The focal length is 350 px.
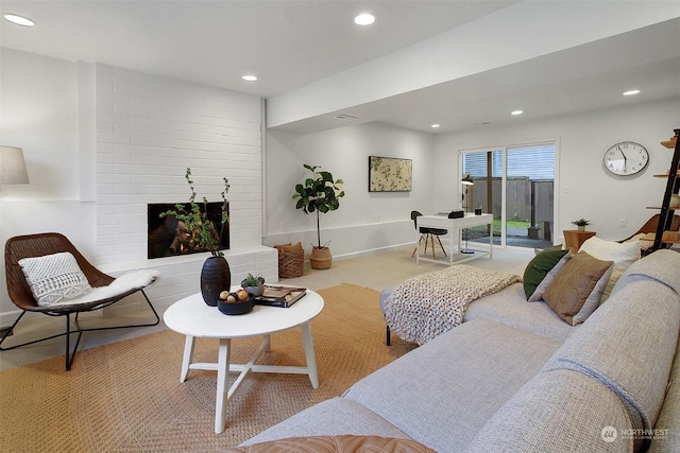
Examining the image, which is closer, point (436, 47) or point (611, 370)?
point (611, 370)

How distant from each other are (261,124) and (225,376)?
3.65 metres

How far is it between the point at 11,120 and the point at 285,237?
3193mm

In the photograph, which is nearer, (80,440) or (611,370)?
(611,370)

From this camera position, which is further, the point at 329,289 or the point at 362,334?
the point at 329,289

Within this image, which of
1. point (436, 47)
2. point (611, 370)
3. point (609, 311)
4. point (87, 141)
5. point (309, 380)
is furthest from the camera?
point (87, 141)

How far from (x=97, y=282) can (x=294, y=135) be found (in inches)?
127

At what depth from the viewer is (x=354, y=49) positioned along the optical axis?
3.10 m

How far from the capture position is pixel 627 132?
17.3ft

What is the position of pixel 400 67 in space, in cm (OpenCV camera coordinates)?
(54, -142, 314)

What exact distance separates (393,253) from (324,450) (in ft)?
19.2

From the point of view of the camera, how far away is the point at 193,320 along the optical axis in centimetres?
191

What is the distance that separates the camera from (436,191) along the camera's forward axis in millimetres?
7859

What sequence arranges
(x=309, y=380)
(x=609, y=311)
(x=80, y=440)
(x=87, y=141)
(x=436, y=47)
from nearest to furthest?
(x=609, y=311)
(x=80, y=440)
(x=309, y=380)
(x=436, y=47)
(x=87, y=141)

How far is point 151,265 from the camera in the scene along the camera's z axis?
3611 millimetres

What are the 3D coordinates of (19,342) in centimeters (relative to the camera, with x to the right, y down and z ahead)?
(-253, 91, 278)

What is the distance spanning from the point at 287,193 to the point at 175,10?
3016mm

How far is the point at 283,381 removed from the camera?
86.6 inches

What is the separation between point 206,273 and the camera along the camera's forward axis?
213 cm

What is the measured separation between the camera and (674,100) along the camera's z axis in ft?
15.9

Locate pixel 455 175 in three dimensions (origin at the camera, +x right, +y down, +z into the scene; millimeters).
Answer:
(2460, -1088, 7512)

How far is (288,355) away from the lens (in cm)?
253

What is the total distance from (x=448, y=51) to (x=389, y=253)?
4261mm
